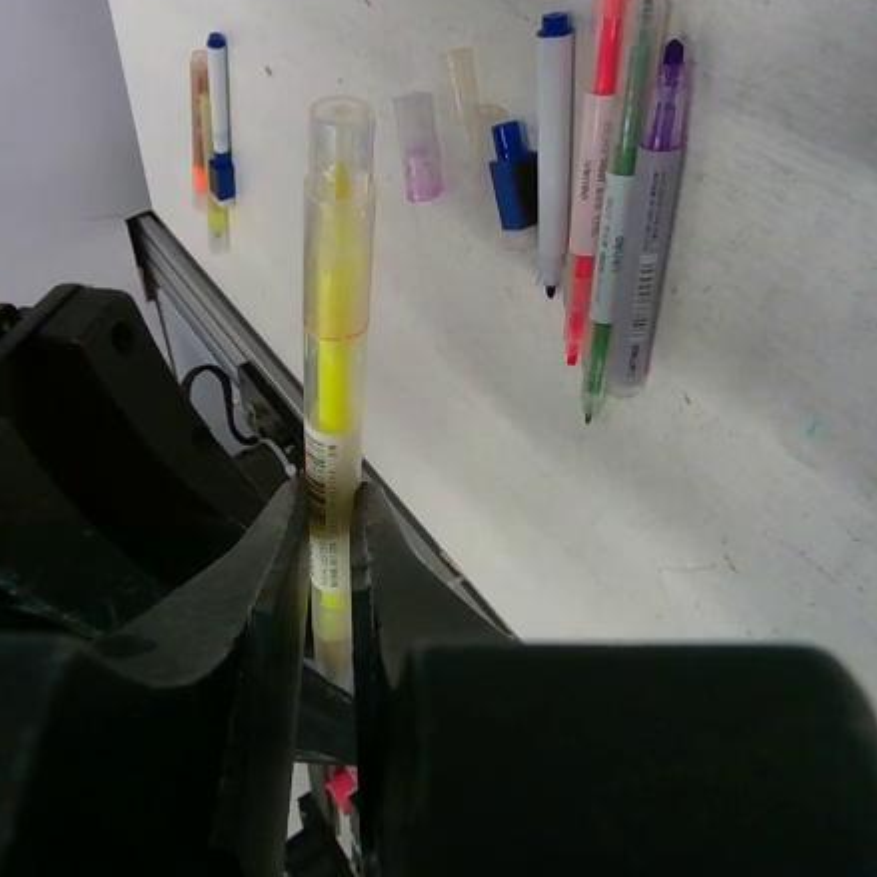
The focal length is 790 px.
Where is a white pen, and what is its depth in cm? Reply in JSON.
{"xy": [556, 32], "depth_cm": 21.6}
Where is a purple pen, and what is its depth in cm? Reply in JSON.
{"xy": [658, 176], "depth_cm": 20.3}
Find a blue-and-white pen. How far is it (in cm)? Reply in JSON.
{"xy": [218, 62], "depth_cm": 42.5}
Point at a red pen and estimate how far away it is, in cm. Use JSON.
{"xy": [604, 108], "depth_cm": 21.1}
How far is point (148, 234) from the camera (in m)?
0.737
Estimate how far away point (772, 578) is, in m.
0.236
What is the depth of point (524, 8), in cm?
23.0
